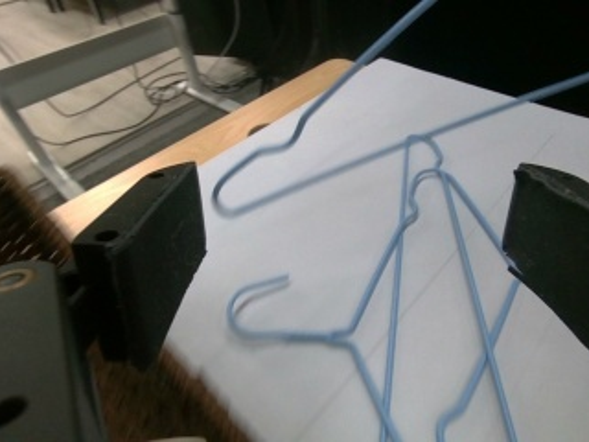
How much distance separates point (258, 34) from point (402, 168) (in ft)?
5.337

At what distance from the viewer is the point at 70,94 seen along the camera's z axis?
2.195 meters

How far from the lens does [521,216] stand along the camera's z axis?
0.093 meters

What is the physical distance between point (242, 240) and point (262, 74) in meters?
1.843

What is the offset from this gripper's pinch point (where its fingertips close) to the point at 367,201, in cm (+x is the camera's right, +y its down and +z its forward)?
(6.2, -1.5, 30.3)

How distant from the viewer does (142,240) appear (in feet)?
0.255

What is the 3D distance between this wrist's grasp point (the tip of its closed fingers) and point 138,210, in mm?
51

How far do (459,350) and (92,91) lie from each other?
7.808 ft

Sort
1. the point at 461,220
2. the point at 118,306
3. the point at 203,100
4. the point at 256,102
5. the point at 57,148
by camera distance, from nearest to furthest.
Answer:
the point at 118,306
the point at 461,220
the point at 256,102
the point at 57,148
the point at 203,100

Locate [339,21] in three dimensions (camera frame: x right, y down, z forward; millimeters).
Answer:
(166, -728, 1442)

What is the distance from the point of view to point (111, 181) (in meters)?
0.521

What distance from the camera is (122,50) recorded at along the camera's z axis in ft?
5.606

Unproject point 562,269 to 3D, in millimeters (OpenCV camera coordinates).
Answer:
(57, 10, 80)

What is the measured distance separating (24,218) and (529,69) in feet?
3.155

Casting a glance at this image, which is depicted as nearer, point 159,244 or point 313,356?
point 159,244

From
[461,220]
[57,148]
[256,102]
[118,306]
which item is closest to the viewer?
[118,306]

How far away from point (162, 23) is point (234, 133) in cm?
150.2

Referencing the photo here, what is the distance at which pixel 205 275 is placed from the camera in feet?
1.202

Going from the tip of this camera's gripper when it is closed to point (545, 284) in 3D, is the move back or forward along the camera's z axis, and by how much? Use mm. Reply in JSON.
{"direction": "back", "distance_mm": 22}

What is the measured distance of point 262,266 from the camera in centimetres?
36.6

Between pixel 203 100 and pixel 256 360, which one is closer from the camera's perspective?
pixel 256 360

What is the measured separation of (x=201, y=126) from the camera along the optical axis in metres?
1.839

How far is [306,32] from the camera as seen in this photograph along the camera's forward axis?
1626mm

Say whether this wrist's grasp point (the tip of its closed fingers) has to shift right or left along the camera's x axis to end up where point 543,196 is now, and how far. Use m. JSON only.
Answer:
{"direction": "right", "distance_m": 0.041}

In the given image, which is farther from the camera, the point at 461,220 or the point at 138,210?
the point at 461,220

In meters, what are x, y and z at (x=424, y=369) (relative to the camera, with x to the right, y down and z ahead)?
(0.093, 0.107, 0.280)

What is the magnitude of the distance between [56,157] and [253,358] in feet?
5.851
